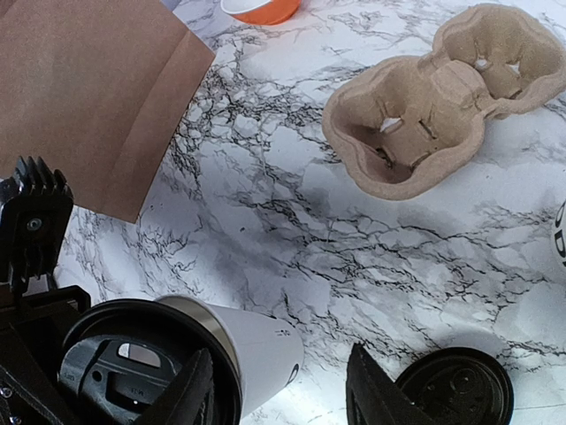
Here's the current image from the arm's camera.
[INFO] gripper advance to level with the round black plastic lid at 458,385 (mm): 29
[INFO] required lateral move for the round black plastic lid at 458,385: right
[INFO] Fingers up or down in cam image for the round black plastic lid at 458,385: down
